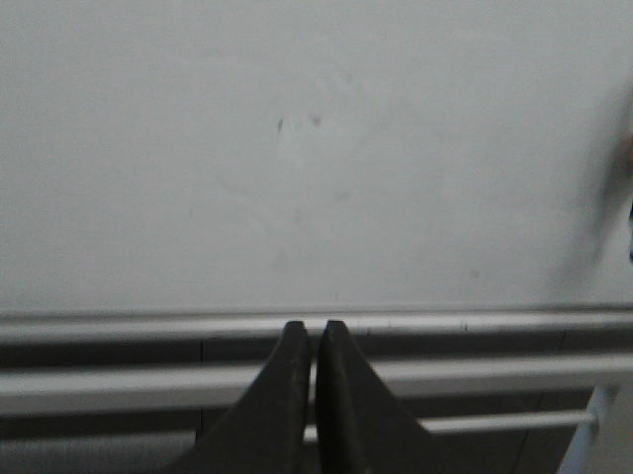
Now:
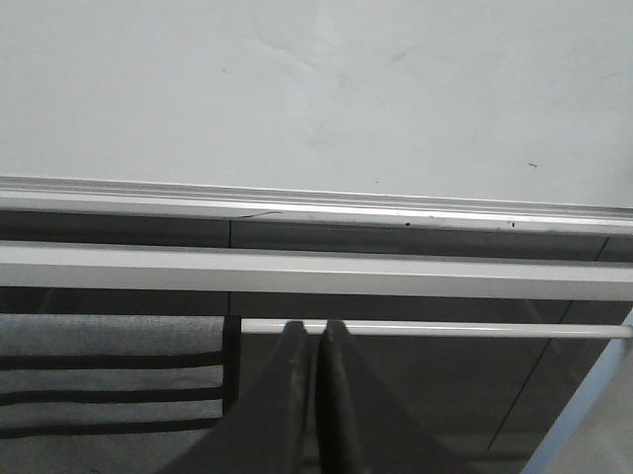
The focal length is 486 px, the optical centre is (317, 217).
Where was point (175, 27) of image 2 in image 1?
[148, 179]
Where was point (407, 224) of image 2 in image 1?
[368, 334]
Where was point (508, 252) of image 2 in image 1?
[467, 350]
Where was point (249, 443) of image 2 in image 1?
on the gripper
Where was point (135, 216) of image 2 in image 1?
[109, 343]
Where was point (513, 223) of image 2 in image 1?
[466, 326]
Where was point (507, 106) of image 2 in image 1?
[445, 225]
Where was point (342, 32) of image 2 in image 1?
[295, 174]
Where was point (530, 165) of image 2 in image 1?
[473, 273]
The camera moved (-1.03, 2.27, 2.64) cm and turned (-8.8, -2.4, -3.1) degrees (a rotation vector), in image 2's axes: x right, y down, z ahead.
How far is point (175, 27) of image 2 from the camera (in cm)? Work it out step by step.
Match in image 1: (148, 179)
Lens distortion: small
With the camera's turn undone = (148, 179) rotated by (8.8, 2.4, 3.1) degrees = (171, 95)
Parallax in y = 95 - 27 = 68 px
Pixels from centre = 95 - 217 = -122 px
Depth = (focal length * move down - pixels from centre * move ahead) / parallax = (486 * 2.27 - (-122) * 2.64) / 68 = (1103.22 - (-322.08)) / 68 = 1425.3 / 68 = 21.0 cm
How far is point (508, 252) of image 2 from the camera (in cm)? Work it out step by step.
Match in image 1: (467, 350)
Lens distortion: small
With the camera's turn undone = (467, 350) rotated by (8.8, 2.4, 3.1) degrees = (479, 282)
Parallax in y = 282 - 252 = 30 px
Pixels from centre = 282 - 217 = 65 px
Depth = (focal length * move down - pixels from centre * move ahead) / parallax = (486 * 2.27 - 65 * 2.64) / 30 = (1103.22 - 171.6) / 30 = 931.62 / 30 = 31.1 cm
